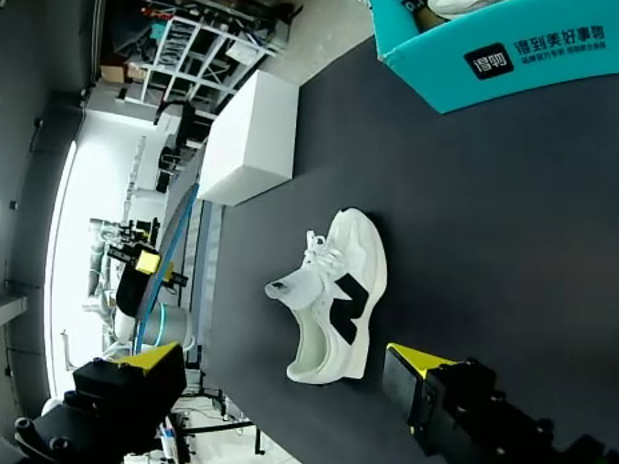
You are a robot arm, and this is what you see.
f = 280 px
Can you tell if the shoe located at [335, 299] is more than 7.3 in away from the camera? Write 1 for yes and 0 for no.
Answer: 1
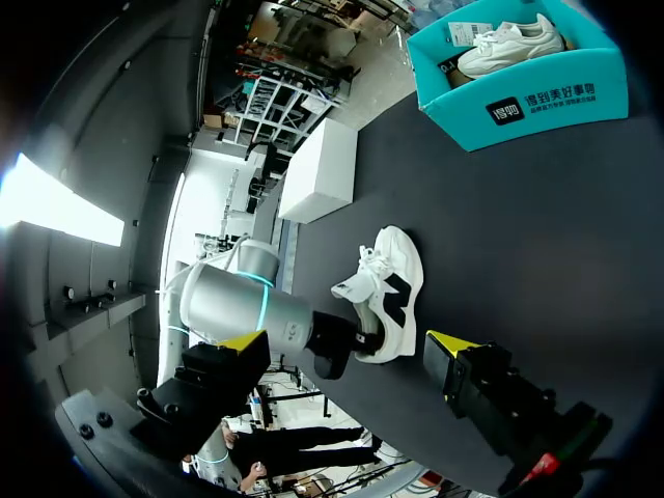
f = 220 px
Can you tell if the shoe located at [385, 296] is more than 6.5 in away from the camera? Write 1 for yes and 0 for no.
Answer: 1
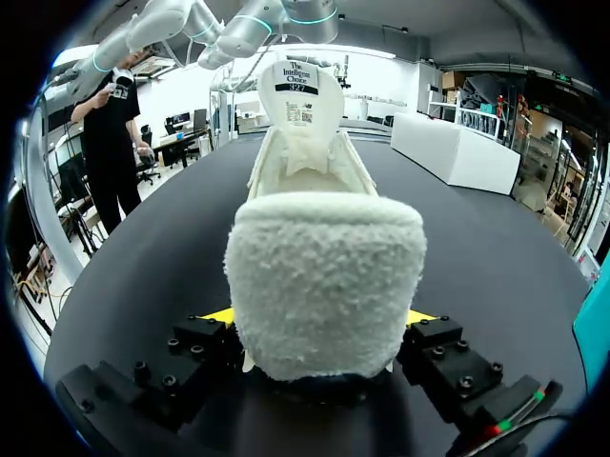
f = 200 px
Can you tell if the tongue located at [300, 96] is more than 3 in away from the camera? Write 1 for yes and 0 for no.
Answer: 1
